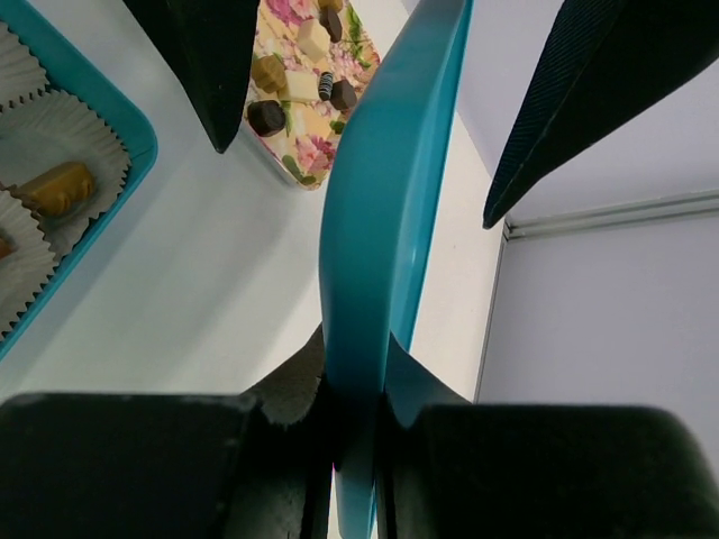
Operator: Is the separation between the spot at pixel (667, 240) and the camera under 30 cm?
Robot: No
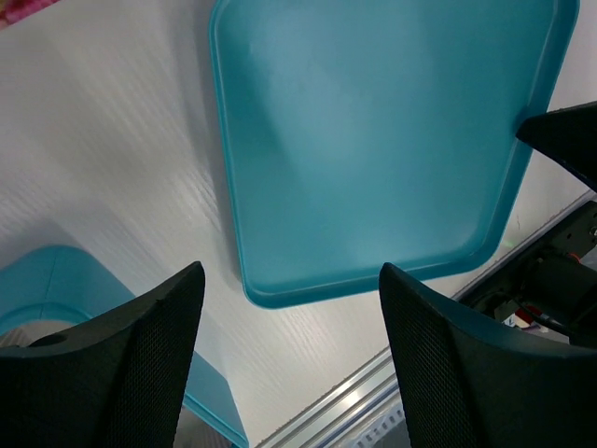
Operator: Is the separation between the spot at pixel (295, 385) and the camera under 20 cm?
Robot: No
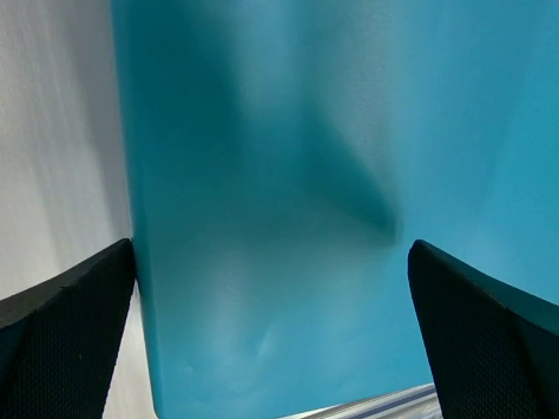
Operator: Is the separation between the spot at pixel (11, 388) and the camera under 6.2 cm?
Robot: No
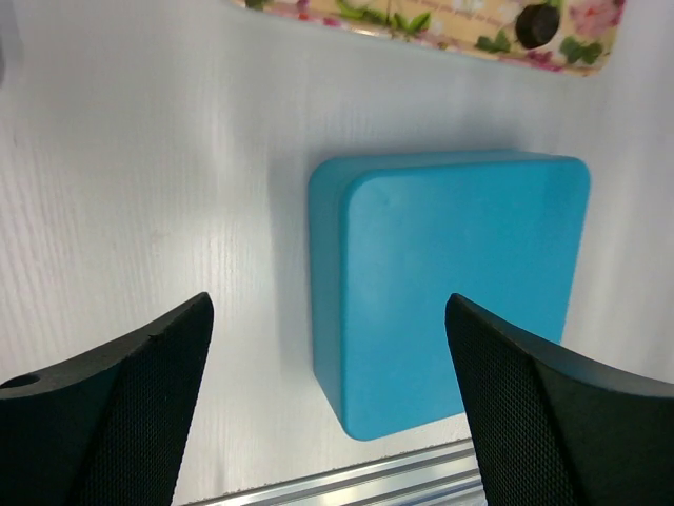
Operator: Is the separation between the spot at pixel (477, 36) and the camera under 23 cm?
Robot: No
